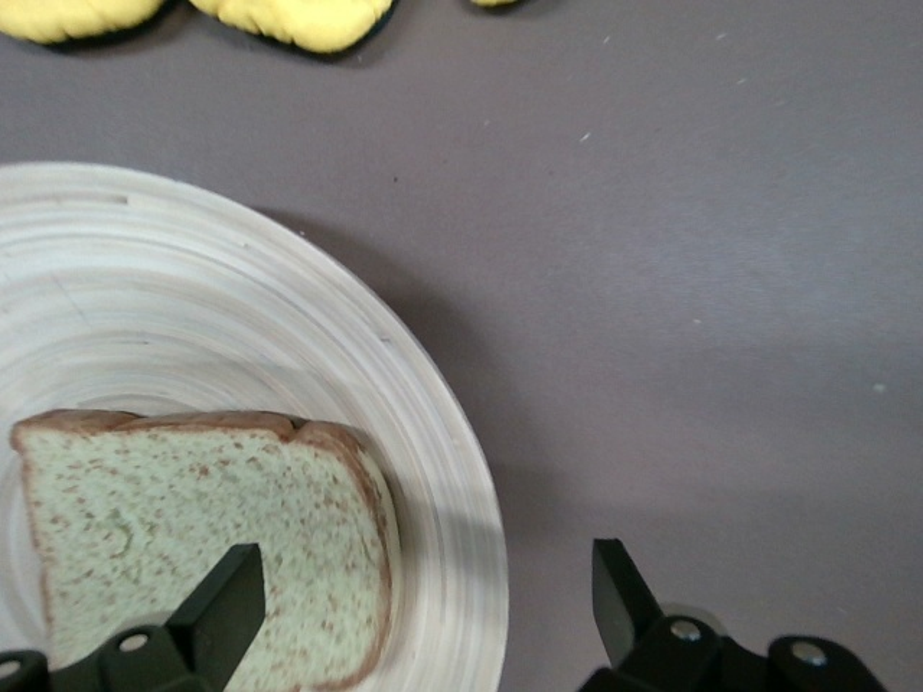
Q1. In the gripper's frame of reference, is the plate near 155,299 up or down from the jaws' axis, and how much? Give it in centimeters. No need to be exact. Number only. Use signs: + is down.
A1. -7

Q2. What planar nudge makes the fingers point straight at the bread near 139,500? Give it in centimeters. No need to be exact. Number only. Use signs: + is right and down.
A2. (-11, 0)

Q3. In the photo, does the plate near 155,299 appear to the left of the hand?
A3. Yes

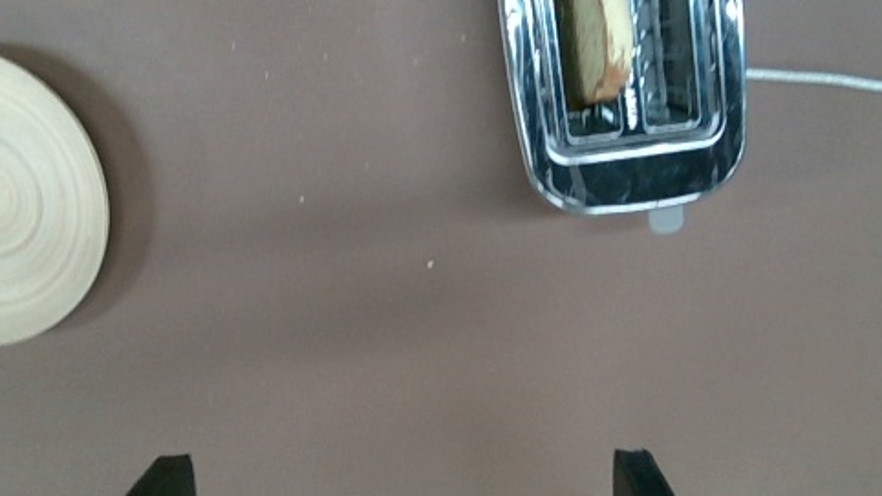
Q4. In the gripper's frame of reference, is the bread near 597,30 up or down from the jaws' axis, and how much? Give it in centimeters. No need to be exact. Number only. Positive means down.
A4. -14

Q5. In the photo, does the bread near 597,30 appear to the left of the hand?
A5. No

